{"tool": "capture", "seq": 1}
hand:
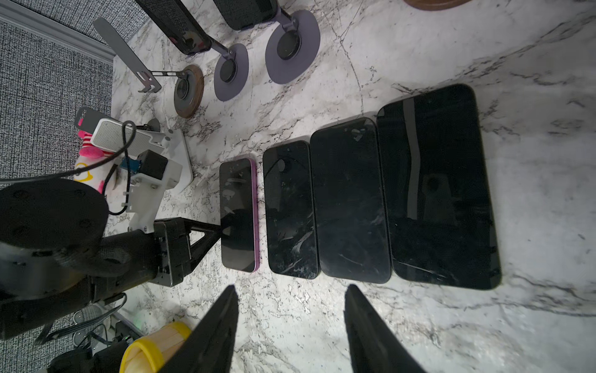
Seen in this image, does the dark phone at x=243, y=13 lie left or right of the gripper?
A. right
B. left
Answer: B
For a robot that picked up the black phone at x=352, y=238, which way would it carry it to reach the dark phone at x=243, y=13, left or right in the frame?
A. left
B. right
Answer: A
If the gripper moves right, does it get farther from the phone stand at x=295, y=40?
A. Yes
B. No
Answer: B
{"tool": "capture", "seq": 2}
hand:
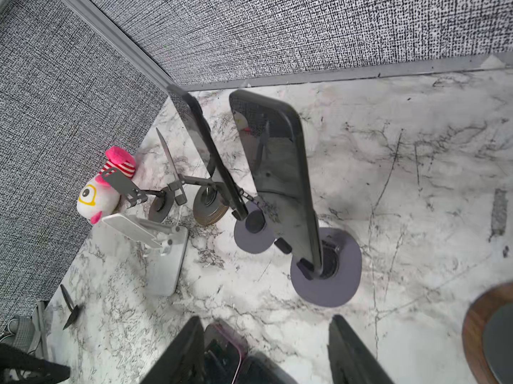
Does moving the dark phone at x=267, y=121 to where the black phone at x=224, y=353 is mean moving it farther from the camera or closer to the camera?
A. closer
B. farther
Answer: B
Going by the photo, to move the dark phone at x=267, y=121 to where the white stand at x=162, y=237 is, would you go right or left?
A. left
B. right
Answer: A
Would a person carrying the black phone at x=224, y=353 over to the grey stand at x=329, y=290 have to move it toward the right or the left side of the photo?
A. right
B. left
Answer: A
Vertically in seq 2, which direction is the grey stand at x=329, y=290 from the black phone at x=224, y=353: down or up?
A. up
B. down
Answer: A
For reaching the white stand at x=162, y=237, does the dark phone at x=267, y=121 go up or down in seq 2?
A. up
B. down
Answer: B
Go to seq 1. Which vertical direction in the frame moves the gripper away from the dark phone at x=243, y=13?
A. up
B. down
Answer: B
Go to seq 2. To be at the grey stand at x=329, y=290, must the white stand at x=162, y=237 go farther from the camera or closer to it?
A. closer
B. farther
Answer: A
